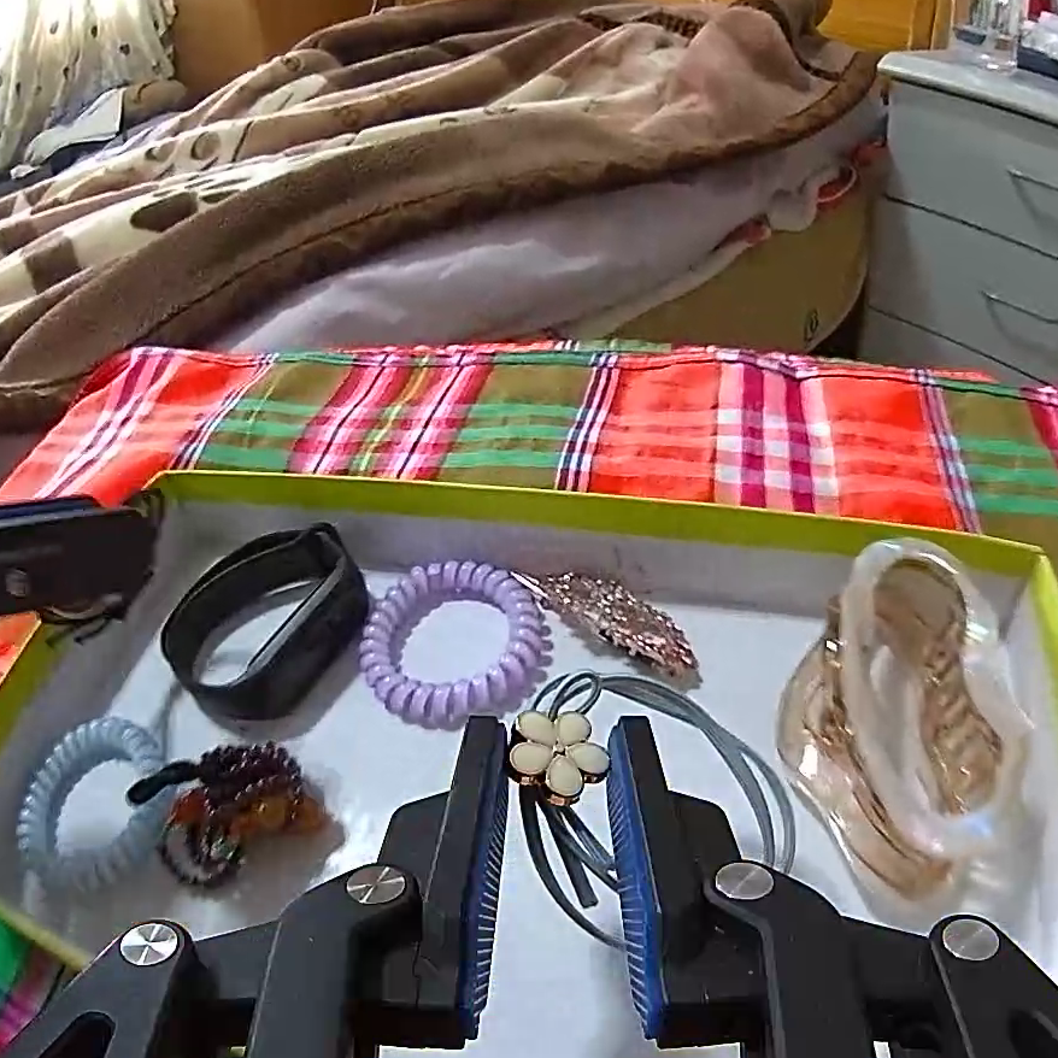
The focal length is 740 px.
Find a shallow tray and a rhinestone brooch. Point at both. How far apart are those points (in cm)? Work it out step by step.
Shallow tray: pixel (1054, 691), depth: about 15.0 cm
Rhinestone brooch: pixel (617, 624), depth: about 19.8 cm
Offset in the image plane: about 10.7 cm
Depth offset = 19.8 - 15.0 = 4.8 cm
Straight-line distance = sqrt(offset in the image plane^2 + depth offset^2) = sqrt(10.7^2 + 4.8^2) = 11.7 cm
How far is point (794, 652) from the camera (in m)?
0.191
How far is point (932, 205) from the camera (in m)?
0.648
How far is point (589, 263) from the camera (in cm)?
52.2
